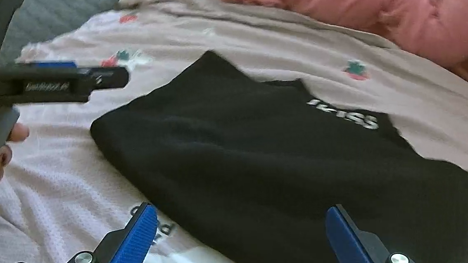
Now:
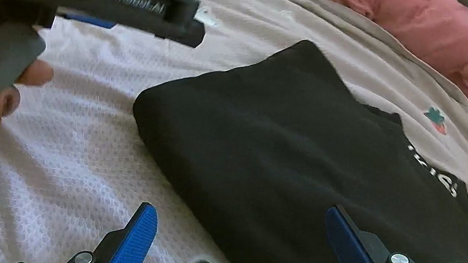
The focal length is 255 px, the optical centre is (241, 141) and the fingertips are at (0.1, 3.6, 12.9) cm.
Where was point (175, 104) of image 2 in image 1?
[117, 126]
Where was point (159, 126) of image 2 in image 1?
[111, 143]
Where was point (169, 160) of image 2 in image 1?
[124, 166]
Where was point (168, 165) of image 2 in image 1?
[125, 170]
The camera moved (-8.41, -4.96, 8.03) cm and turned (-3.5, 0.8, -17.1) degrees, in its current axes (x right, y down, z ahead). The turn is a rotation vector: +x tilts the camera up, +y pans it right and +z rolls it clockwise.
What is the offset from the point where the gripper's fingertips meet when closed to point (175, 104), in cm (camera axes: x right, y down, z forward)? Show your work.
Match in image 1: (117, 126)
Lens distortion: too large to triangulate
Depth ~ 16.7 cm
Right of the camera ~ -4.5 cm
Down from the camera ~ -2.5 cm
From the fingertips = (right, down, depth) - fingertips = (-4.5, -2.5, 16.7) - (0.1, 3.6, 12.9) = (-4.6, -6.1, 3.8) cm
Is that point where the fingertips would close? no
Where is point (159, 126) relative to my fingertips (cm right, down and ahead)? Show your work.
Match in image 1: (111, 143)
Lens distortion: too large to triangulate
Depth ~ 15.5 cm
Right of the camera ~ -5.2 cm
Down from the camera ~ -0.9 cm
From the fingertips = (right, down, depth) - fingertips = (-5.2, -0.9, 15.5) - (0.1, 3.6, 12.9) = (-5.3, -4.5, 2.6) cm
Is that point where the fingertips would close? no
